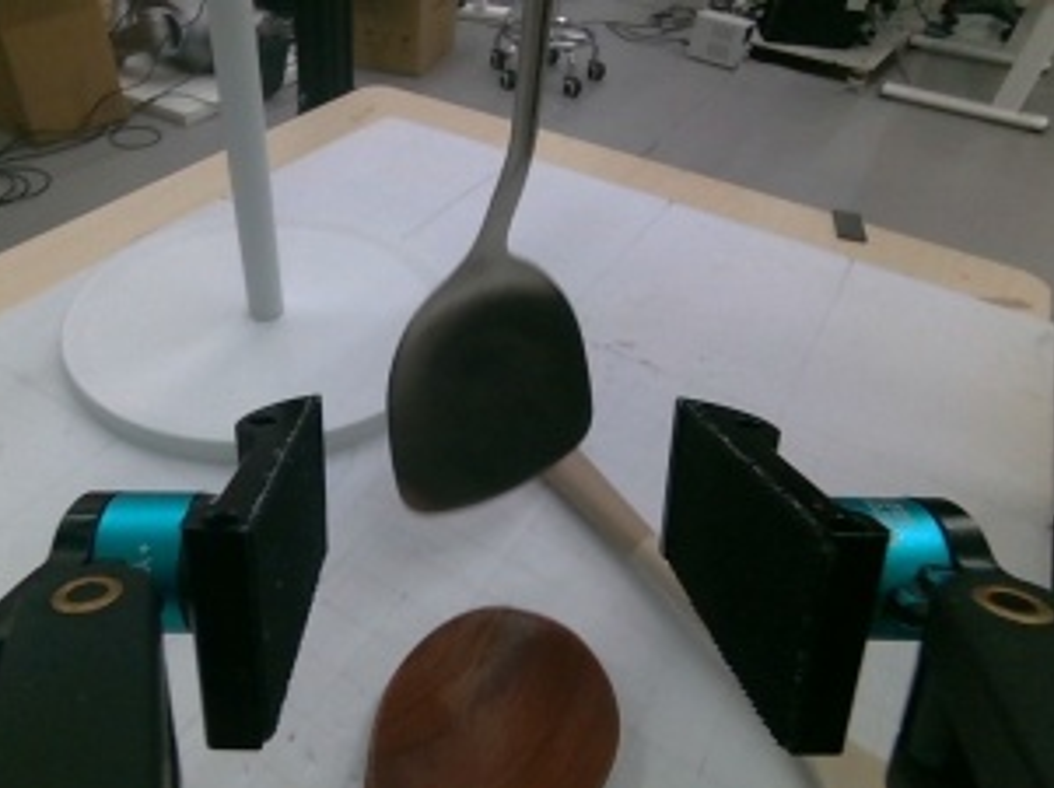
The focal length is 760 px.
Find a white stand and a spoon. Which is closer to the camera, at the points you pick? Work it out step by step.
White stand: pixel (183, 351), depth ≈ 38.2 cm
Spoon: pixel (498, 712), depth ≈ 25.4 cm
Comparison: 25.4 < 38.2
Closer to the camera: spoon
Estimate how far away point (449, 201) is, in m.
0.541
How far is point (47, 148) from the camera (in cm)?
195.9
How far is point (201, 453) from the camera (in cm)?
34.0
